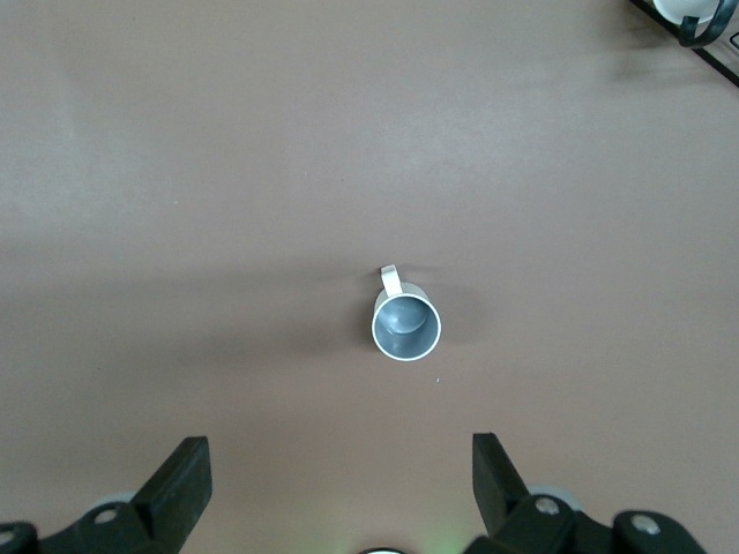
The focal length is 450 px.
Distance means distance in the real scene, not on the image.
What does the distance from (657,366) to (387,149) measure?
1.585 feet

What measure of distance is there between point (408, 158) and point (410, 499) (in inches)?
19.61

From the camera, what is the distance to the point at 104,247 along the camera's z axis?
0.610m

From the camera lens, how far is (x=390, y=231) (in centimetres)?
59.8

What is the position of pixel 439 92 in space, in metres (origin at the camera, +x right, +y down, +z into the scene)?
(0.085, -0.236, 0.564)

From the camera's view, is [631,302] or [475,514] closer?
[631,302]

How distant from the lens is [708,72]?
552mm

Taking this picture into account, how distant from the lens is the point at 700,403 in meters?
0.633

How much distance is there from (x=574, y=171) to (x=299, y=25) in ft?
1.297

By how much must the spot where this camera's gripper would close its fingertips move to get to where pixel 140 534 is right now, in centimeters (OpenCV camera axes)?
(-4.0, -0.3, -6.6)

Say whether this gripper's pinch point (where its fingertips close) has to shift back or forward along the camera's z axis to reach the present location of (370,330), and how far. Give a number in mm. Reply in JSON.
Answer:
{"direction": "forward", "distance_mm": 461}

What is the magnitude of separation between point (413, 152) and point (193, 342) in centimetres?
40.3

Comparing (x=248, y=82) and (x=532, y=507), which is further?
(x=248, y=82)

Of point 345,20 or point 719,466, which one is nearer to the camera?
point 345,20

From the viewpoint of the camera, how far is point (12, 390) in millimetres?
651

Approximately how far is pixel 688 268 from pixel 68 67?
2.814ft

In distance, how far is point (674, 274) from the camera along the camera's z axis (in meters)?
0.600

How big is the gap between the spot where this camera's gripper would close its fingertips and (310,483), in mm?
571

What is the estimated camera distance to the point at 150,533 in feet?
0.369

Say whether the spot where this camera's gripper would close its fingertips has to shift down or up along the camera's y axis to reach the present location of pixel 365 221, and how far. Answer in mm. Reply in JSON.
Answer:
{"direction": "up", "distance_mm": 137}

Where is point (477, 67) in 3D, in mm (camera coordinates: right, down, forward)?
(132, -265, 557)

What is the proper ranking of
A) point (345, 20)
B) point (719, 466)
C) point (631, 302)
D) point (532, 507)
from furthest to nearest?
point (719, 466) > point (631, 302) > point (345, 20) > point (532, 507)

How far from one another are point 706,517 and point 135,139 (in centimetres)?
98.1

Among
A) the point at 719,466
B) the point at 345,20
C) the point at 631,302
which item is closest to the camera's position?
the point at 345,20

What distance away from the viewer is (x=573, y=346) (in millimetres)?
622

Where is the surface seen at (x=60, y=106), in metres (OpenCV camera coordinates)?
(-0.407, -0.225, 0.578)

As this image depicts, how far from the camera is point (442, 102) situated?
566mm
